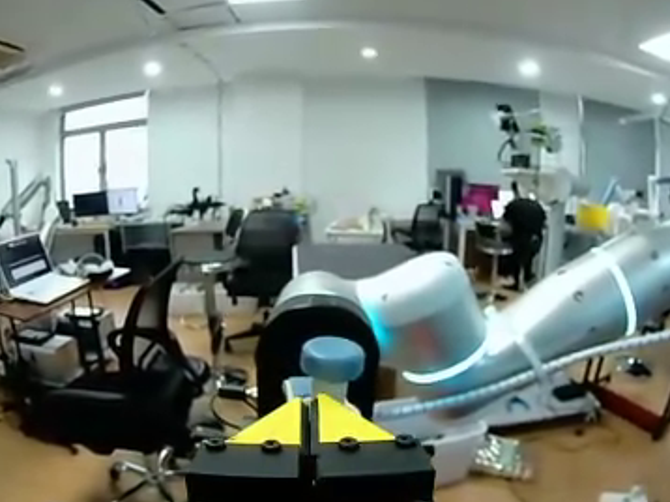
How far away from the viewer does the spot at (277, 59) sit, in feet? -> 12.9ft
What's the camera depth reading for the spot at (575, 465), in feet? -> 4.5ft
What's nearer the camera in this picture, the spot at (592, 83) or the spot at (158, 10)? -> the spot at (158, 10)
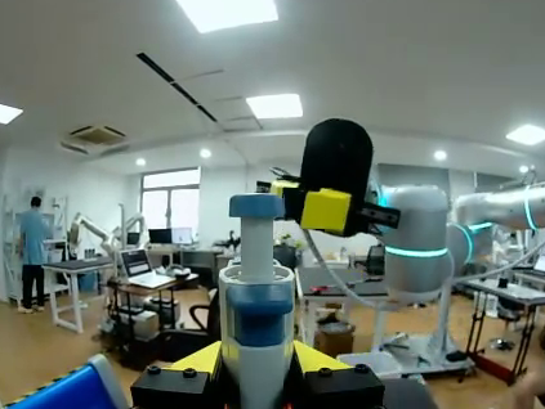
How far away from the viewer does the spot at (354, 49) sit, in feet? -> 6.4ft
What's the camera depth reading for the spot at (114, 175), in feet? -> 17.8ft
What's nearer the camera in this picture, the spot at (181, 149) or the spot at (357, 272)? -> the spot at (357, 272)
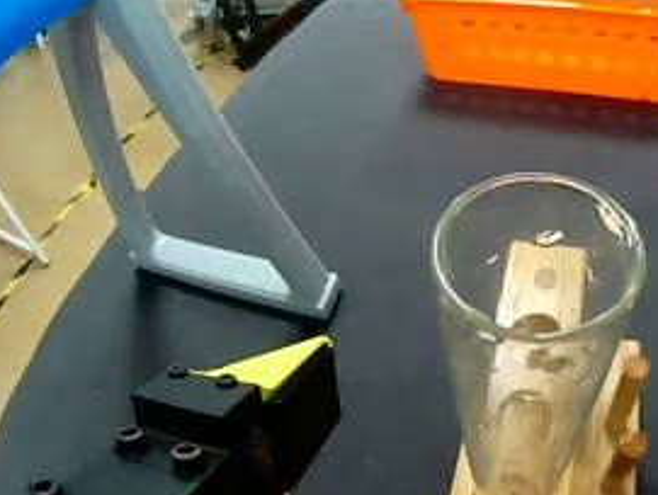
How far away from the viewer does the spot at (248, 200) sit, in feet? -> 0.8ft
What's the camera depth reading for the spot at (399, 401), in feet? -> 0.8ft
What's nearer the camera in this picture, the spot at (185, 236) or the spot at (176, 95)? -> the spot at (176, 95)
